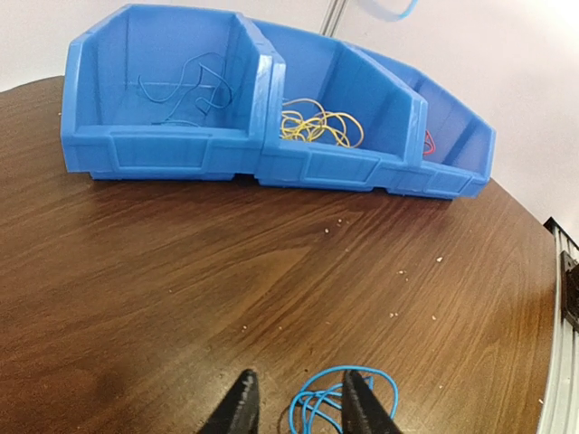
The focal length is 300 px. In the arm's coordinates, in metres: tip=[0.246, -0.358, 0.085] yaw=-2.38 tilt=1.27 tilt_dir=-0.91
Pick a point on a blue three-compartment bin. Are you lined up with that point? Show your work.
Blue three-compartment bin: at (177, 90)
Where the gripper would land if lowered straight down: (257, 420)
Error right in the picture ≈ -0.151 m
Error up in the picture ≈ 0.344 m
Picture right, in the arm's axes = (cos(yaw), sin(yaw)) = (cos(-2.38), sin(-2.38)) = (-0.724, -0.690)
Picture up, in the arm's axes = (-sin(yaw), cos(yaw)) = (0.690, -0.724)
Move = error right * picture right + error up * picture up = -0.151 * (-0.724, -0.690) + 0.344 * (0.690, -0.724) = (0.347, -0.145) m
New position = tip + move = (0.246, -0.358) + (0.347, -0.145) = (0.593, -0.503) m
Distance to move = sqrt(0.347^2 + (-0.145)^2) = 0.376 m
Lined up (within 0.02 m)? 0.376 >= 0.02, so no
